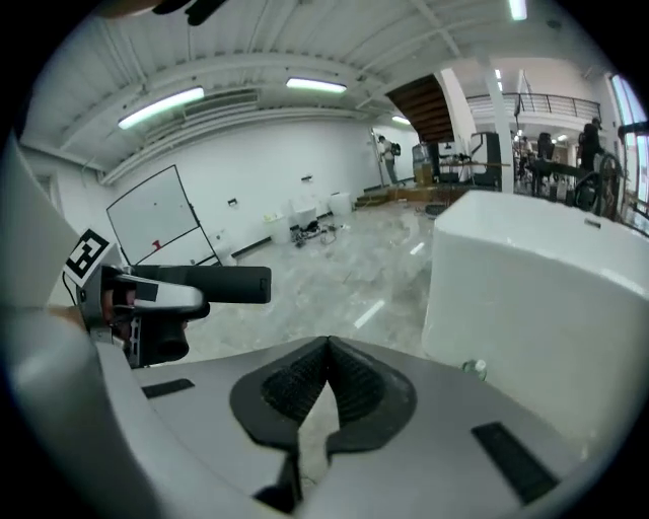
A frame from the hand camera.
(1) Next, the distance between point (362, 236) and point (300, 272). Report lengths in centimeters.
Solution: 98.5 cm
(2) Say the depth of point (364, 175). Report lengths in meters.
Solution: 4.460 m
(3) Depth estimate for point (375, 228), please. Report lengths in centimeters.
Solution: 219.6 cm
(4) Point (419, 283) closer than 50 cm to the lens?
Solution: no
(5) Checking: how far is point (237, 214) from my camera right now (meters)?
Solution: 2.792 m
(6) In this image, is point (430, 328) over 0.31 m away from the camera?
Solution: yes
